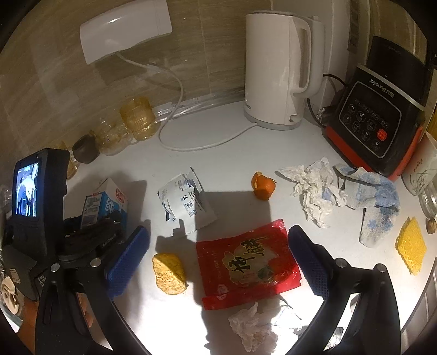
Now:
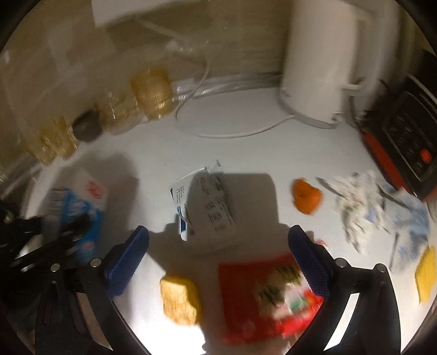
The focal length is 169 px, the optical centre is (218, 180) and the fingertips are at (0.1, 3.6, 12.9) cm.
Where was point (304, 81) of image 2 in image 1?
[259, 93]
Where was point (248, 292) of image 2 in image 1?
[220, 263]
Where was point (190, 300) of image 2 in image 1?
[176, 273]
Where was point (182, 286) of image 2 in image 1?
[170, 262]
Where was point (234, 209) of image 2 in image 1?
[204, 201]
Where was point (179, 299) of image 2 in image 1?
[168, 273]
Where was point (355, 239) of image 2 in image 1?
[313, 216]
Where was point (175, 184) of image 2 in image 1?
[161, 188]
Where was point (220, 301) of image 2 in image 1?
[199, 273]
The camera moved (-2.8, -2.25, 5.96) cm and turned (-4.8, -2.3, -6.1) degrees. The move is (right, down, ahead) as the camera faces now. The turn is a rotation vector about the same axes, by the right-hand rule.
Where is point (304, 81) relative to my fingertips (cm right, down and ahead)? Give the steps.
Match in image 1: (259, 93)
Lens distortion: too large to triangulate
Depth ≈ 22.0 cm
Right of the camera ≈ 14.3 cm
Down from the camera ≈ -16.5 cm
From the fingertips = (right, down, depth) - fingertips = (14.3, -16.5, 22.0) - (0.1, 3.6, 12.9) = (14.2, -20.1, 9.1) cm
Between the fingers? no
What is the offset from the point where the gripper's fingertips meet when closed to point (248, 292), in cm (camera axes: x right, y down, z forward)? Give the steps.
Match in image 1: (220, 263)
Lens distortion: too large to triangulate
Depth ≈ 12.9 cm
Right of the camera ≈ 2.8 cm
Down from the camera ≈ 10.4 cm
From the fingertips = (right, down, depth) - fingertips = (2.8, 10.4, 12.9) - (0.1, 3.6, 12.9) = (2.7, 6.8, 0.0) cm
Between the fingers? no
